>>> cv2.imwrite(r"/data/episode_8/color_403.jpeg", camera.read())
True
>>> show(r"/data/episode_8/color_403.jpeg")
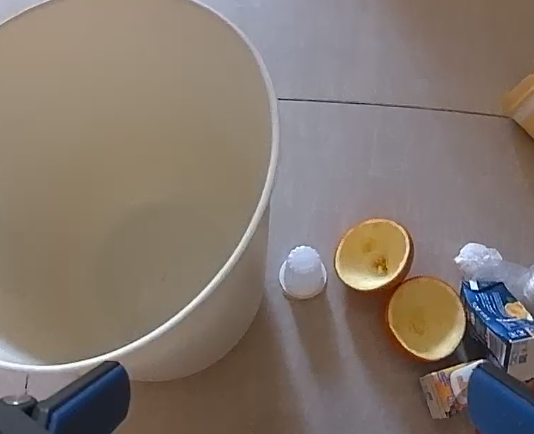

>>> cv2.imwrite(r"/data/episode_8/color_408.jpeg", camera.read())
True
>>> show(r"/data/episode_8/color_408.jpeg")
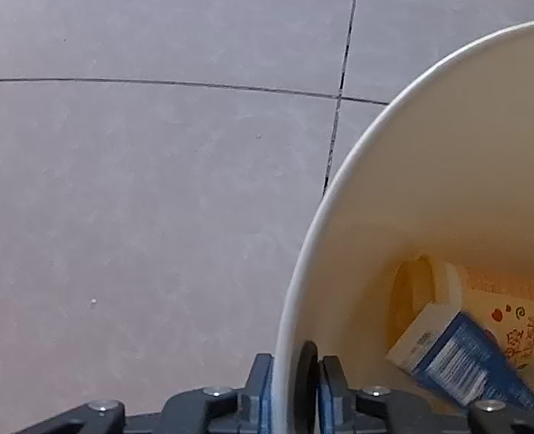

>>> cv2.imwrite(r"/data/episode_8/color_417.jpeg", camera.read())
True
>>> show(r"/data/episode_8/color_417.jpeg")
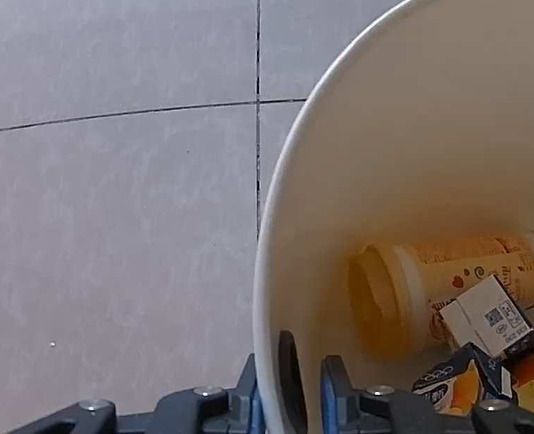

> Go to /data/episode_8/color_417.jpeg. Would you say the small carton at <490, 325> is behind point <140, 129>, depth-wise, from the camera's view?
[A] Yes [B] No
B
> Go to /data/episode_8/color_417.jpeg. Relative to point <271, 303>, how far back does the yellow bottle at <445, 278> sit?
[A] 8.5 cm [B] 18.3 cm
B
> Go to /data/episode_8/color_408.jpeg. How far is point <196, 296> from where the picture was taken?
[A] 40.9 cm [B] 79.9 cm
A
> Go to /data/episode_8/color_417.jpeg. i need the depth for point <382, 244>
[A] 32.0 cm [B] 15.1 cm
A
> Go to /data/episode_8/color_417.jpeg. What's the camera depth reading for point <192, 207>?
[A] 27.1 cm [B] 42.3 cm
B
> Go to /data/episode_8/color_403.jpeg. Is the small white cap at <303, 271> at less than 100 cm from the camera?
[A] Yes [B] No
A
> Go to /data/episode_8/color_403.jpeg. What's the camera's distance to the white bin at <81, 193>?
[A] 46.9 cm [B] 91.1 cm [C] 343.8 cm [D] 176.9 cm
A
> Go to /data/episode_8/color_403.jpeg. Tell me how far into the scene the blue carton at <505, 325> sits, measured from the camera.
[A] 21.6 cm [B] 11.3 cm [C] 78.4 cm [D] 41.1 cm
D
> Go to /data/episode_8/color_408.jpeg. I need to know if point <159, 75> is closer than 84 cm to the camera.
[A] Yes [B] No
A
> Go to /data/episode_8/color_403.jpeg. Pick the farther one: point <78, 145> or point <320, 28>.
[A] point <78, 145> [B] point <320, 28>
B
